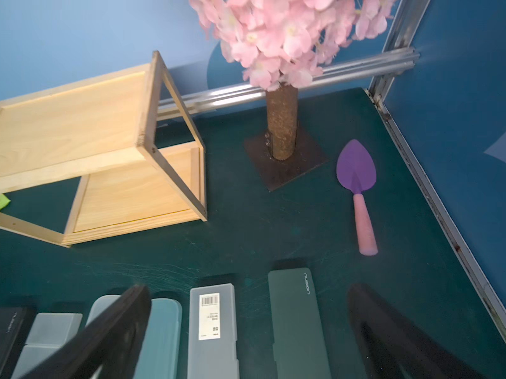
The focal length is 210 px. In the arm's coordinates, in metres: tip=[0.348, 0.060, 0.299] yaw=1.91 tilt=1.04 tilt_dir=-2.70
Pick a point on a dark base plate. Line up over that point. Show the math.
Dark base plate: at (276, 171)
Where the gripper would land: (273, 318)
Error right in the picture ≈ 0.023 m
Error up in the picture ≈ 0.255 m
Picture right, in the arm's axes = (cos(yaw), sin(yaw)) = (cos(1.91), sin(1.91)) = (-0.333, 0.943)
Picture up, in the arm's axes = (-sin(yaw), cos(yaw)) = (-0.943, -0.333)
Move = error right × picture right + error up × picture up = 0.023 × (-0.333, 0.943) + 0.255 × (-0.943, -0.333) = (-0.248, -0.063) m
New position = tip + move = (0.348, 0.060) + (-0.248, -0.063) = (0.100, -0.003) m
Length of the move = √((-0.248)² + (-0.063)²) = 0.256 m
Already lined up (within 0.02 m)? 0.256 ≥ 0.02, so no
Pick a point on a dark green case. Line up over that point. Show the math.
Dark green case: at (299, 349)
Where the gripper would land: (273, 318)
Error right in the picture ≈ 0.034 m
Error up in the picture ≈ -0.035 m
Picture right, in the arm's axes = (cos(yaw), sin(yaw)) = (cos(1.91), sin(1.91)) = (-0.333, 0.943)
Picture up, in the arm's axes = (-sin(yaw), cos(yaw)) = (-0.943, -0.333)
Move = error right × picture right + error up × picture up = 0.034 × (-0.333, 0.943) + (-0.035) × (-0.943, -0.333) = (0.022, 0.044) m
New position = tip + move = (0.348, 0.060) + (0.022, 0.044) = (0.370, 0.104) m
Length of the move = √(0.022² + 0.044²) = 0.049 m
Already lined up (within 0.02 m)? 0.049 ≥ 0.02, so no
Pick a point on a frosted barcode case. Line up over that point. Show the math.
Frosted barcode case: at (213, 337)
Where the gripper would land: (273, 318)
Error right in the picture ≈ -0.092 m
Error up in the picture ≈ -0.024 m
Picture right, in the arm's axes = (cos(yaw), sin(yaw)) = (cos(1.91), sin(1.91)) = (-0.333, 0.943)
Picture up, in the arm's axes = (-sin(yaw), cos(yaw)) = (-0.943, -0.333)
Move = error right × picture right + error up × picture up = -0.092 × (-0.333, 0.943) + (-0.024) × (-0.943, -0.333) = (0.053, -0.079) m
New position = tip + move = (0.348, 0.060) + (0.053, -0.079) = (0.401, -0.019) m
Length of the move = √(0.053² + (-0.079)²) = 0.095 m
Already lined up (within 0.02 m)? 0.095 ≥ 0.02, so no
